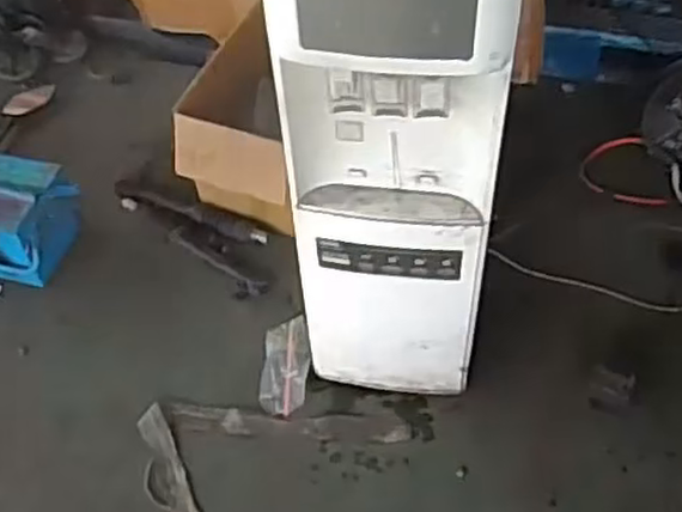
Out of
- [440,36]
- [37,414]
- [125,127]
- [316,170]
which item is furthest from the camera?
[125,127]

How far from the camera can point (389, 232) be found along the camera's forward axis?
1356mm

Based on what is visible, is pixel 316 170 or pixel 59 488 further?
pixel 59 488

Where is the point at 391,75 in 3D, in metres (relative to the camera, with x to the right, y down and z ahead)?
(0.065, -0.231, 1.064)

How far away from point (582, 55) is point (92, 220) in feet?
4.393

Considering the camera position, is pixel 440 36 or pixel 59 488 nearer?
pixel 440 36

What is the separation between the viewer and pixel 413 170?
4.167ft

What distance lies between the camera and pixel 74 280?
1904mm

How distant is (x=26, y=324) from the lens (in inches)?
72.61

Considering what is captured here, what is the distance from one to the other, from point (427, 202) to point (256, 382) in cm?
66.8

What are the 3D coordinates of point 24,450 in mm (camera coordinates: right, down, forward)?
(-637, 390, 1682)

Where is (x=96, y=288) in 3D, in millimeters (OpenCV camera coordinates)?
(-557, 74, 1892)

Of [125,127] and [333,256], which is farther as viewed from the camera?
[125,127]

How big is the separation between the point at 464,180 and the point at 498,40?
286mm

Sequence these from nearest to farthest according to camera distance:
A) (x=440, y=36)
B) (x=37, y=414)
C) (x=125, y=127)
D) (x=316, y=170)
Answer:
(x=440, y=36) → (x=316, y=170) → (x=37, y=414) → (x=125, y=127)

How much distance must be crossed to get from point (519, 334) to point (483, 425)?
7.72 inches

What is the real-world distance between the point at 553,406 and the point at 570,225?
60.7 cm

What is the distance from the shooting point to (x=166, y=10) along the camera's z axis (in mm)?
2226

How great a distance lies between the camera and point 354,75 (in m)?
1.077

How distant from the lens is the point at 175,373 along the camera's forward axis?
1795 mm

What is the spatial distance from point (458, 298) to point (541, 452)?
330mm

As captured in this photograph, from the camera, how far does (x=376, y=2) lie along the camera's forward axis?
3.201 ft

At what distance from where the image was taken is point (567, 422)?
5.345 ft
